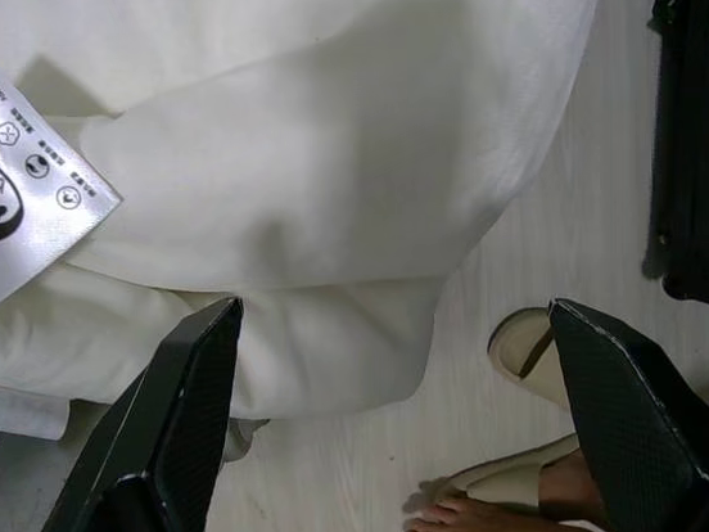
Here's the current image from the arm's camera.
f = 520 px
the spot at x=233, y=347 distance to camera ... 10.4 centimeters
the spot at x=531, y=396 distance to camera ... 68.5 centimeters
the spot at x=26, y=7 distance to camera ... 14.4 centimeters
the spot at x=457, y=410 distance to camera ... 67.7 centimeters
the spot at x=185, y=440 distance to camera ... 7.6 centimeters
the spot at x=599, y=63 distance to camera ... 64.4 centimeters
